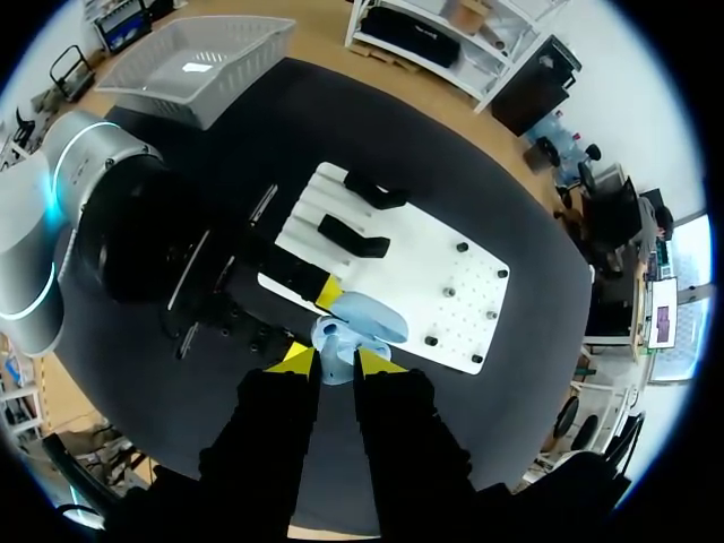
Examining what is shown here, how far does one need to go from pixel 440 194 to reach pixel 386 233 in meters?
0.105

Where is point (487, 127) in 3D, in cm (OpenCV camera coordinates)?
(106.1, -103.8, 136.4)

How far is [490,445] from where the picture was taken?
0.253 metres

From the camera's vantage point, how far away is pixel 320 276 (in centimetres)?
14.0

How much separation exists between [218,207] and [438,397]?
34.8 centimetres

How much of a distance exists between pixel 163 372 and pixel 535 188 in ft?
7.155

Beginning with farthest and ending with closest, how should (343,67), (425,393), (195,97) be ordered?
(343,67)
(195,97)
(425,393)

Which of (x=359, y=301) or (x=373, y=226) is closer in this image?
(x=359, y=301)

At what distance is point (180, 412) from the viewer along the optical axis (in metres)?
0.192

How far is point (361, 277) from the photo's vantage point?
250 millimetres

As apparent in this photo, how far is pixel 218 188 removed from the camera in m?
0.243

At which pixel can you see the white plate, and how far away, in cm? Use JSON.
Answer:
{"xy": [453, 266], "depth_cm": 27.3}

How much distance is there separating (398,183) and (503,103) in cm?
194.1

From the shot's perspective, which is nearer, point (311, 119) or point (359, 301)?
point (359, 301)

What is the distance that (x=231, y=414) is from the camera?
20.6 centimetres

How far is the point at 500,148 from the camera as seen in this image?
1.350 meters

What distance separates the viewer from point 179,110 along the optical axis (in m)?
0.201

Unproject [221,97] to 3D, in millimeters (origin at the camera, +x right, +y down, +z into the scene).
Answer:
(-169, -225, 232)
